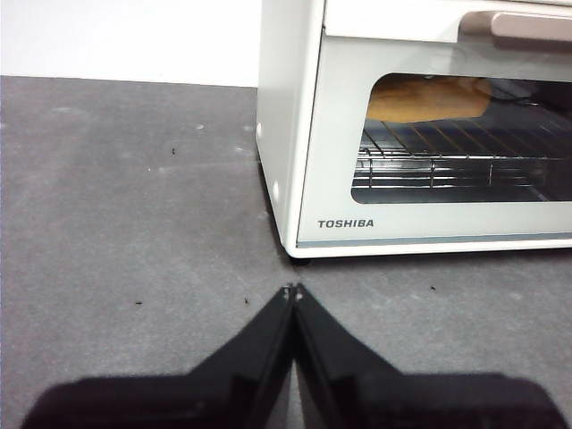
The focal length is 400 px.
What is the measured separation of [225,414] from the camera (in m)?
0.051

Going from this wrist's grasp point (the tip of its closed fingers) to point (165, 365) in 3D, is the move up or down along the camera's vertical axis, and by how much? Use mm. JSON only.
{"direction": "down", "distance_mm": 58}

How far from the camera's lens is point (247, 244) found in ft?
1.109

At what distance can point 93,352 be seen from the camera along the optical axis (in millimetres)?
240

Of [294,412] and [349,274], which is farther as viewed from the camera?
[349,274]

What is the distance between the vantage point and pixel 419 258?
344 mm

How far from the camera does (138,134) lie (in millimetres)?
498

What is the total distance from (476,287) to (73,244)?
12.44 inches

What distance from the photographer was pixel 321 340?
0.091 m

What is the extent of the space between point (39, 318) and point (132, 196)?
0.152 m

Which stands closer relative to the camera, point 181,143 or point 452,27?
point 452,27

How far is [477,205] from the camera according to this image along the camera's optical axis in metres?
0.293

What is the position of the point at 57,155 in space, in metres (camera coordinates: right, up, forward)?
(-0.249, 0.063, 0.433)

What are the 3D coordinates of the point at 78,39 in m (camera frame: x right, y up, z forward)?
(-0.329, 0.269, 0.626)

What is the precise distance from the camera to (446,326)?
0.283 meters

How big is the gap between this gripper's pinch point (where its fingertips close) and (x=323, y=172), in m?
0.146

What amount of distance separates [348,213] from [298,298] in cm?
16.8

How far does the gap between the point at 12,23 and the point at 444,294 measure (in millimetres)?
696

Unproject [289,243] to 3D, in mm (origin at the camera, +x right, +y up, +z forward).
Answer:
(-3, -20, 285)

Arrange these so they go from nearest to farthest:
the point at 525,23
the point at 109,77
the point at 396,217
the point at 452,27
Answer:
the point at 525,23 → the point at 452,27 → the point at 396,217 → the point at 109,77

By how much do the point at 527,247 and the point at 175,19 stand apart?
1.913 ft

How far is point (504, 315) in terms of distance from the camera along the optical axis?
29.6cm

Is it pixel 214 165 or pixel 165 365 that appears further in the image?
pixel 214 165

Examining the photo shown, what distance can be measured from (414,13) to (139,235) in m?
0.256

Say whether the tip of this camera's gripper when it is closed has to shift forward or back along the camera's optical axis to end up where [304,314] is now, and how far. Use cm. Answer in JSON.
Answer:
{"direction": "back", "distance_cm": 1.8}

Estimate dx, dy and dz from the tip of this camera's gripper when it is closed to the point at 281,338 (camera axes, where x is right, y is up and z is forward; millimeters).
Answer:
(-4, 1, -27)

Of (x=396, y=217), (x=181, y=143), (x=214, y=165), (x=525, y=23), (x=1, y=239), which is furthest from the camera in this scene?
(x=181, y=143)
